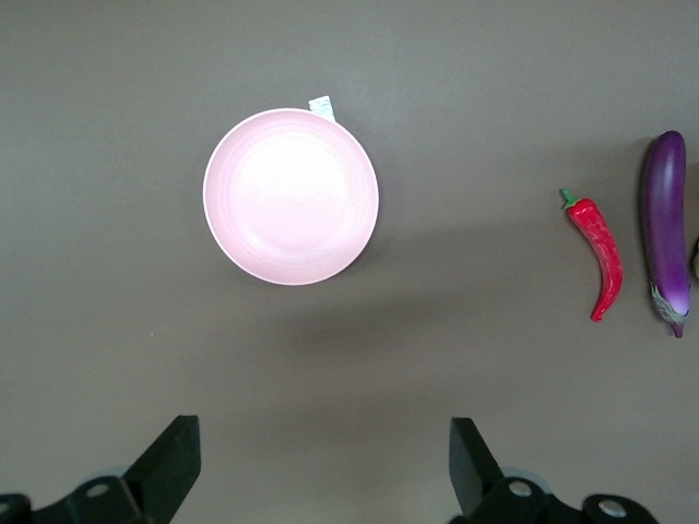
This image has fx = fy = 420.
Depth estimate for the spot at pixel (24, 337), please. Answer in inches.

21.3 in

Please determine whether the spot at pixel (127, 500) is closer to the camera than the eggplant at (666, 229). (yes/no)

Yes

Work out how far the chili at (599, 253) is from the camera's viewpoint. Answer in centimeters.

50.7 cm

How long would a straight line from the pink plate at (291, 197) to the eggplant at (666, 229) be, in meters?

0.435 m

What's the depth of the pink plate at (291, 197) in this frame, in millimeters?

494 mm

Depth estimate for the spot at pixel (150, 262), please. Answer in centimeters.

51.8 cm

